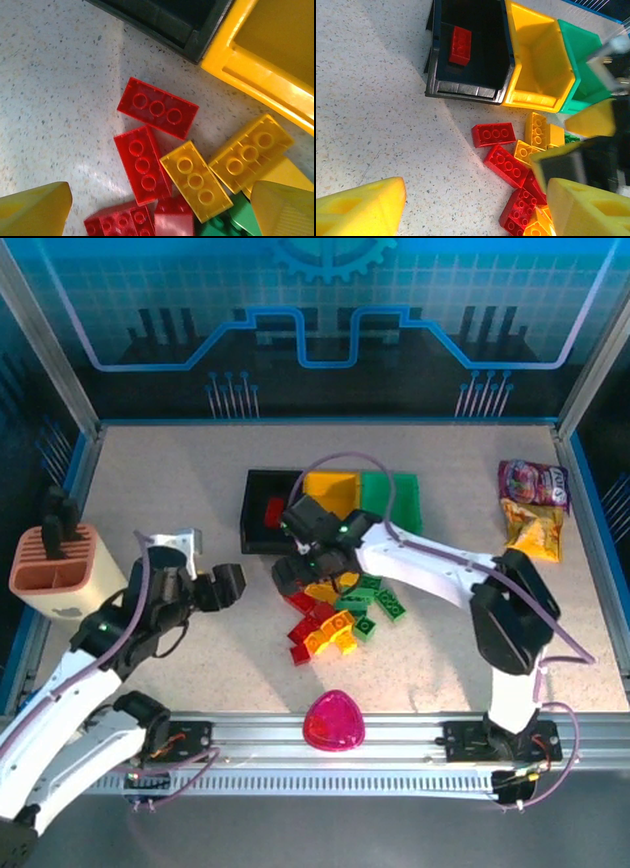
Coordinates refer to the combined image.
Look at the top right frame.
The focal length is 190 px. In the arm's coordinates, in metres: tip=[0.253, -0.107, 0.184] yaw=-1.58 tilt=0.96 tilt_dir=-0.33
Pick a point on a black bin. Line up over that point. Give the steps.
Black bin: pixel (463, 90)
Spot straight below the gripper: (418, 195)
Gap right in the image ≈ 0.041 m
Gap up in the image ≈ 0.141 m
Image right, in the arm's axes = (cos(yaw), sin(yaw)) = (cos(-1.58), sin(-1.58)) = (-0.009, -1.000)
Image up, in the arm's axes = (-sin(yaw), cos(yaw)) = (1.000, -0.009)
Move = gap right · image right + gap up · image up = 0.041 · (-0.009, -1.000) + 0.141 · (1.000, -0.009) = (0.141, -0.042) m
Target = tip + move = (0.253, -0.107) + (0.141, -0.042) = (0.394, -0.149) m
Length of the move = √(0.141² + (-0.042)²) = 0.147 m
Lined up before moving (within 0.02 m)? 0.147 ≥ 0.02, so no
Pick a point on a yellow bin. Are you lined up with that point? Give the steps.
Yellow bin: pixel (534, 101)
Spot straight below the gripper: (418, 195)
Gap right in the image ≈ 0.168 m
Gap up in the image ≈ 0.152 m
Image right, in the arm's axes = (cos(yaw), sin(yaw)) = (cos(-1.58), sin(-1.58)) = (-0.009, -1.000)
Image up, in the arm's axes = (-sin(yaw), cos(yaw)) = (1.000, -0.009)
Move = gap right · image right + gap up · image up = 0.168 · (-0.009, -1.000) + 0.152 · (1.000, -0.009) = (0.150, -0.169) m
Target = tip + move = (0.253, -0.107) + (0.150, -0.169) = (0.403, -0.276) m
Length of the move = √(0.150² + (-0.169)²) = 0.226 m
Lined up (within 0.02 m)? 0.226 ≥ 0.02, so no
